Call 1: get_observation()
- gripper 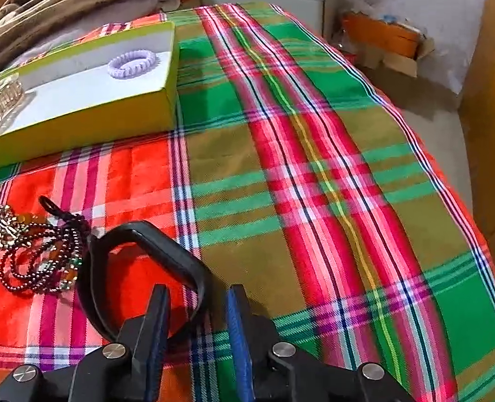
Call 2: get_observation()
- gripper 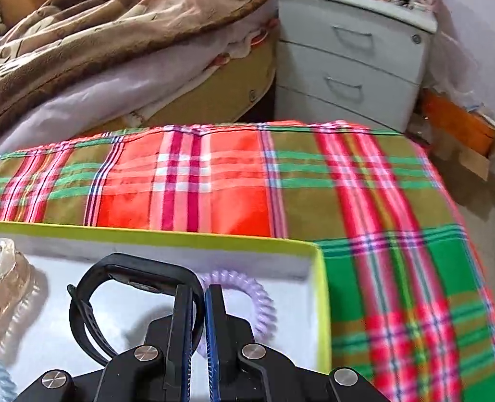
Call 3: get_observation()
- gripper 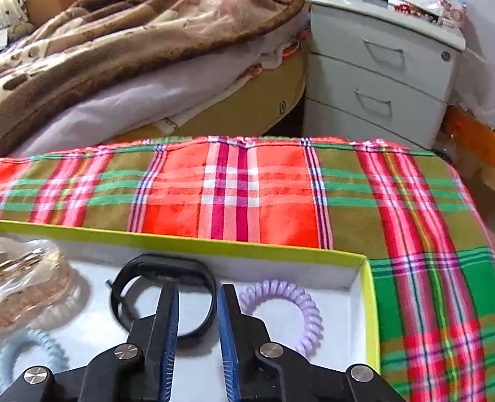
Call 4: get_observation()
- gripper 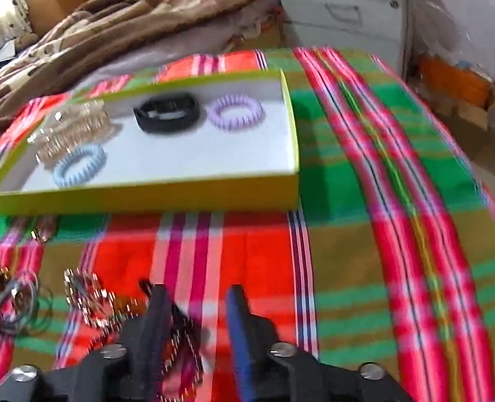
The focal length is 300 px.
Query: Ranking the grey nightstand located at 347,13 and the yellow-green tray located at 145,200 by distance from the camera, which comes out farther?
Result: the grey nightstand
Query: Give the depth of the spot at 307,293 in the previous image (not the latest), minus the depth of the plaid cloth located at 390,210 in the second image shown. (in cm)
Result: -4.1 cm
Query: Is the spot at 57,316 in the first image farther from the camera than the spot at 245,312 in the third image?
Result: no
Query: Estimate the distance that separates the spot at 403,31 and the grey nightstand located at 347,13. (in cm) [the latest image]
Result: 16.6 cm
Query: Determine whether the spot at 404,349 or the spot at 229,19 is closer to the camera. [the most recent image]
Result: the spot at 404,349
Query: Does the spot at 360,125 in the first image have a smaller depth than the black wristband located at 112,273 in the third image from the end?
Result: no
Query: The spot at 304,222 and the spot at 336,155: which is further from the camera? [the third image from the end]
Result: the spot at 336,155
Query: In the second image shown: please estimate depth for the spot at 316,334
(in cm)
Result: 13.1 cm
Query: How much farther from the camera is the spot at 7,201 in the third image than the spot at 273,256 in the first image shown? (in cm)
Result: 8.1 cm
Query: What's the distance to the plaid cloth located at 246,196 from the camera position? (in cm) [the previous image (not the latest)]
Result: 22.1 cm
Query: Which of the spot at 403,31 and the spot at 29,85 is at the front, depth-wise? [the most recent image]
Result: the spot at 29,85
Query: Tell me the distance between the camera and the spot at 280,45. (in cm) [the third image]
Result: 69.8 cm
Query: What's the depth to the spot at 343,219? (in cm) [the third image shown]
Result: 21.0 cm
